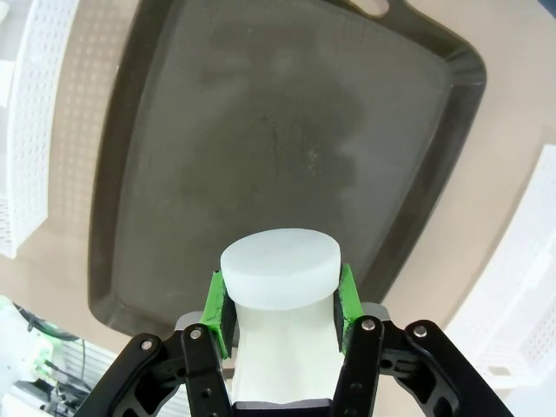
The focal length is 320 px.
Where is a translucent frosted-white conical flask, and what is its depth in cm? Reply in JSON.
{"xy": [281, 274], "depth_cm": 11.8}
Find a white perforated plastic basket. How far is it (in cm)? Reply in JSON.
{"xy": [36, 28], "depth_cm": 15.7}
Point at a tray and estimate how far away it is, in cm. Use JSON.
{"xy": [317, 115], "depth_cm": 24.5}
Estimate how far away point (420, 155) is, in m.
0.258
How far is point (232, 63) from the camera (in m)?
0.229
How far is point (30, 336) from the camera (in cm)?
49.5
